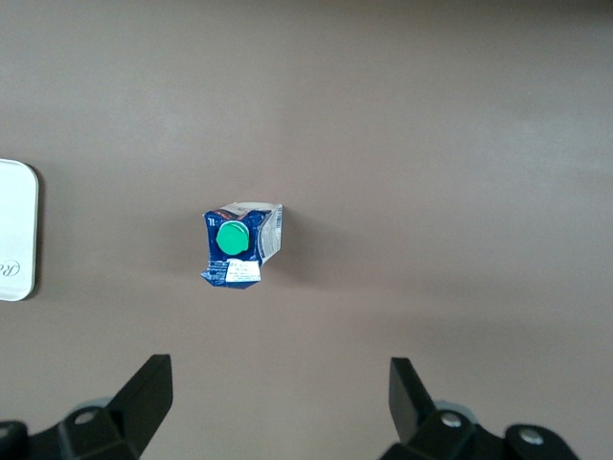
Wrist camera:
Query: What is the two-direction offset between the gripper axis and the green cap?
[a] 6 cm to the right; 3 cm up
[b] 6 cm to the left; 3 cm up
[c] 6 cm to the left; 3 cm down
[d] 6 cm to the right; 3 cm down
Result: b
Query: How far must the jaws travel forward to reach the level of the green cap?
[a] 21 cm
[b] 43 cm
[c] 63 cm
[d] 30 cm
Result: a
